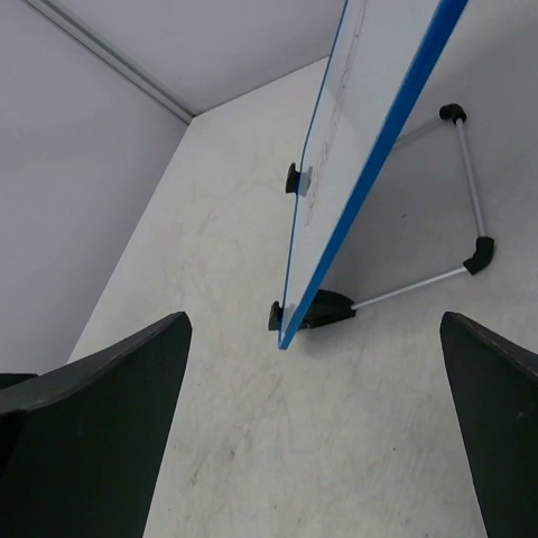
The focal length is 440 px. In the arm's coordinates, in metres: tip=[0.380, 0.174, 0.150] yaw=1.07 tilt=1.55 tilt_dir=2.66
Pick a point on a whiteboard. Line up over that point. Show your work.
Whiteboard: pixel (389, 44)
Spot straight below the gripper: (486, 428)
Gap right in the image ~ 0.059 m (as if seen from straight overhead; perspective puts the point's pixel left of the landing spot)
Gap up in the image ~ 0.073 m
Image right, in the arm's axes = (cos(yaw), sin(yaw)) = (cos(1.07), sin(1.07)) = (0.480, 0.877)
Image up, in the arm's axes = (-sin(yaw), cos(yaw)) = (-0.877, 0.480)
Move = gap right * image right + gap up * image up = 0.059 * (0.480, 0.877) + 0.073 * (-0.877, 0.480) = (-0.036, 0.087) m
Target = tip + move = (0.380, 0.174) + (-0.036, 0.087) = (0.344, 0.261) m
Distance to move = sqrt((-0.036)**2 + 0.087**2) = 0.094 m
Lined up already (within 0.02 m)? 0.094 >= 0.02, so no
